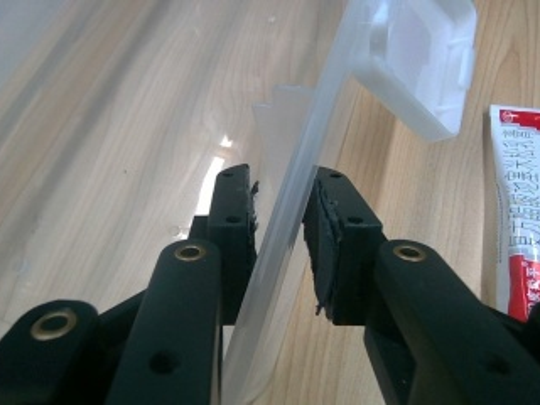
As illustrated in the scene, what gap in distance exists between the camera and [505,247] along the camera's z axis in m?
0.158

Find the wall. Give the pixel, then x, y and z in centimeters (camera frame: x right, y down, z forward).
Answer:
(292, 211), at (0.6, 0.2, 9.3)

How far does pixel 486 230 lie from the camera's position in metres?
0.173

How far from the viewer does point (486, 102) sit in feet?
0.665

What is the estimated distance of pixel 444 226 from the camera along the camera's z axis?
0.578 feet

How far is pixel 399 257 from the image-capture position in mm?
74

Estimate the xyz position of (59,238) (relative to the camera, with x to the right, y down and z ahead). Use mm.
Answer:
(-116, 20, 197)

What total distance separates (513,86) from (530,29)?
0.149 feet

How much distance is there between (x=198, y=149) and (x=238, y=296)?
14.2cm

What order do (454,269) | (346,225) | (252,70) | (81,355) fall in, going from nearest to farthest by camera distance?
1. (81,355)
2. (346,225)
3. (454,269)
4. (252,70)

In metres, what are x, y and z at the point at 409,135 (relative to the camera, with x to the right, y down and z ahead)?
(0.074, -0.036, 0.200)

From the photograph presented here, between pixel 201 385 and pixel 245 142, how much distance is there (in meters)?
0.173

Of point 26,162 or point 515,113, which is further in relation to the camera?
point 26,162

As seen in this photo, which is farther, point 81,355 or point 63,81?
point 63,81

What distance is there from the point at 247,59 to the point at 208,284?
0.664ft

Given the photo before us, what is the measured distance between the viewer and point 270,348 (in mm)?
161

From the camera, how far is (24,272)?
0.626 feet

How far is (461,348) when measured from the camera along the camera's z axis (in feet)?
0.175
